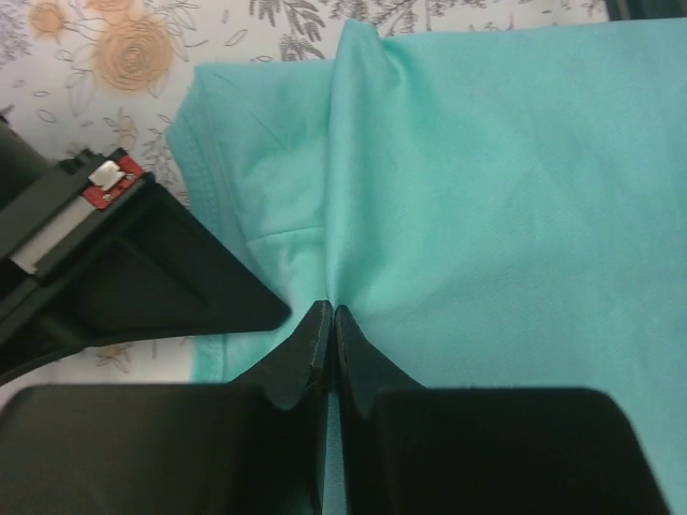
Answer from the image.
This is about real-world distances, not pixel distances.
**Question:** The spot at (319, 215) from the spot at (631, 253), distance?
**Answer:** About 13.1 cm.

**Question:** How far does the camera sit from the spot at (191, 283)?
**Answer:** About 17.2 cm.

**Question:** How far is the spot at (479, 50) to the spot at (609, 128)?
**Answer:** About 6.4 cm.

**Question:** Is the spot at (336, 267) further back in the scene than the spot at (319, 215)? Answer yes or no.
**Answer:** No.

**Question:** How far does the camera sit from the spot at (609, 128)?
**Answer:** About 17.4 cm.

